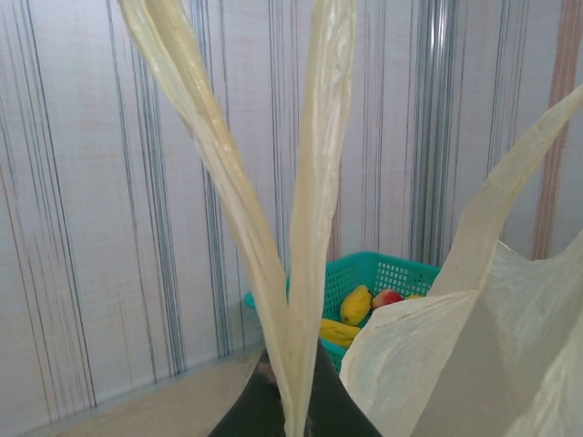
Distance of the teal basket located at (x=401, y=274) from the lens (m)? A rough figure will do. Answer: Approximately 0.74 m
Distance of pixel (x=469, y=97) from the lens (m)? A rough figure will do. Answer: Approximately 0.79 m
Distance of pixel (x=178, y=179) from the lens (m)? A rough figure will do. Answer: Approximately 0.55 m
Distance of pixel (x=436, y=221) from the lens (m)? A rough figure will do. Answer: Approximately 0.89 m
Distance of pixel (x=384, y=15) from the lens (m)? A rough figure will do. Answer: Approximately 0.73 m
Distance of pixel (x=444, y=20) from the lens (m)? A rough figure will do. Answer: Approximately 0.79 m
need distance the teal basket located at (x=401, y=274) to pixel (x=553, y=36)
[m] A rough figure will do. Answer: Approximately 0.53 m
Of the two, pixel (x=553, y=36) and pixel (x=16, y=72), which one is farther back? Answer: Pixel (x=553, y=36)
